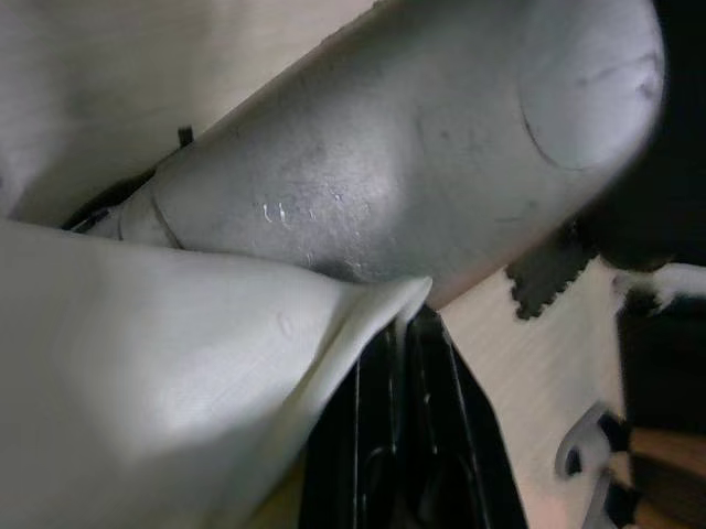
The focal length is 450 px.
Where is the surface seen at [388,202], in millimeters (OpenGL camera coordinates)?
(7, 14, -97)

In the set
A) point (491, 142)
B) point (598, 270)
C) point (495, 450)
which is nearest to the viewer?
point (495, 450)

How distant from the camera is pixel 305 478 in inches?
2.59

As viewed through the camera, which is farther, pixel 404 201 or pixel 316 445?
pixel 404 201

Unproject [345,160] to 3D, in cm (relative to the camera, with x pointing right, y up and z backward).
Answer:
(-0.3, 2.2, -9.6)

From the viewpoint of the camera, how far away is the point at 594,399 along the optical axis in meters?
0.962

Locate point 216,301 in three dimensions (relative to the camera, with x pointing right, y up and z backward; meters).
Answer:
(-0.027, -0.007, -0.086)

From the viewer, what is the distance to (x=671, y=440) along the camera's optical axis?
88.9 cm

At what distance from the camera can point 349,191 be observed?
9.7 cm

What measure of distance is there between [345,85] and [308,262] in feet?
0.128

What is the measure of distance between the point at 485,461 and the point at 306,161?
0.067m

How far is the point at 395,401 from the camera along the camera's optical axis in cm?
7.3

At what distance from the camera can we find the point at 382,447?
67 millimetres

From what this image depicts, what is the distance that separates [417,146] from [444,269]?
0.094 feet

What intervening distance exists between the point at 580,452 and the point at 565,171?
3.237 ft

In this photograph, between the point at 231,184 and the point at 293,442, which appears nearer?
the point at 293,442

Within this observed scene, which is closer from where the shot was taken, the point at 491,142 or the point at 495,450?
the point at 495,450

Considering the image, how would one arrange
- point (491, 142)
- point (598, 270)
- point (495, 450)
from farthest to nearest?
point (598, 270), point (491, 142), point (495, 450)

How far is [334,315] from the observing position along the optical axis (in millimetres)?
87

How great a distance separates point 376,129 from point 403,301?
36 mm

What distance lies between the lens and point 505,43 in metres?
0.085

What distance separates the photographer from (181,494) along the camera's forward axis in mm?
73
